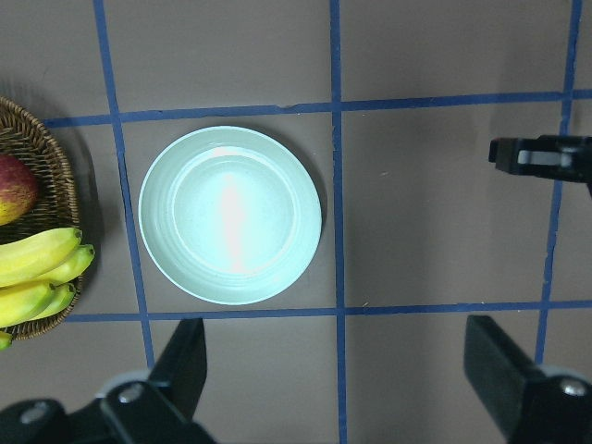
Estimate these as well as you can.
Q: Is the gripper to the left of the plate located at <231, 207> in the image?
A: nope
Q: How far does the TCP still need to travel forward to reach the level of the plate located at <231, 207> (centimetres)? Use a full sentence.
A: Along the gripper's pointing direction, the plate located at <231, 207> lies ahead of the fingertips by 32.2 centimetres.
